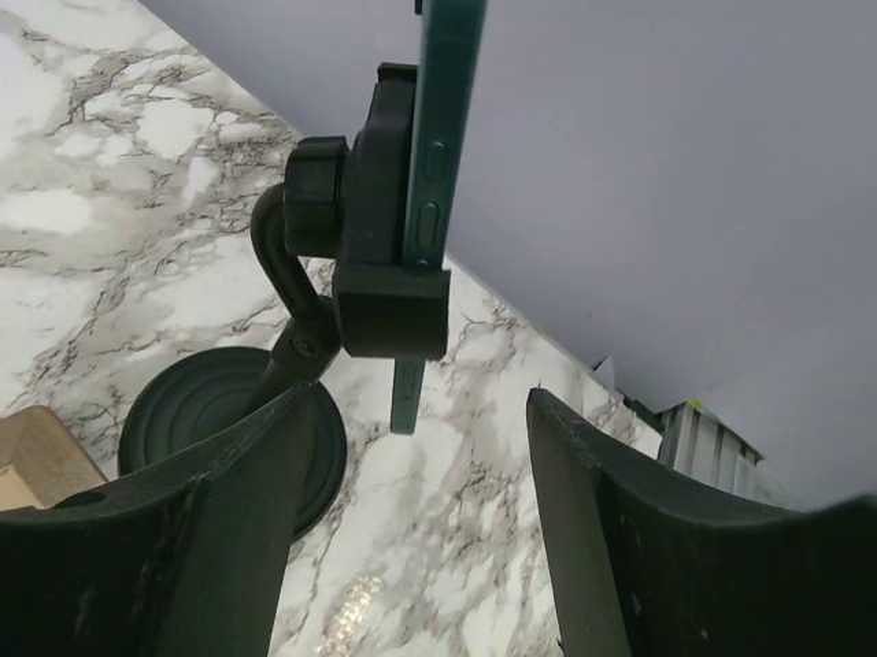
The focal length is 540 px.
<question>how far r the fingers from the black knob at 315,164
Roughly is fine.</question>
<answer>7cm</answer>
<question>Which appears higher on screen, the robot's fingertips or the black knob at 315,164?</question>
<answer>the black knob at 315,164</answer>
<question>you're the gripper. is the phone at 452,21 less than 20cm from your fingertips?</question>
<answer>yes</answer>
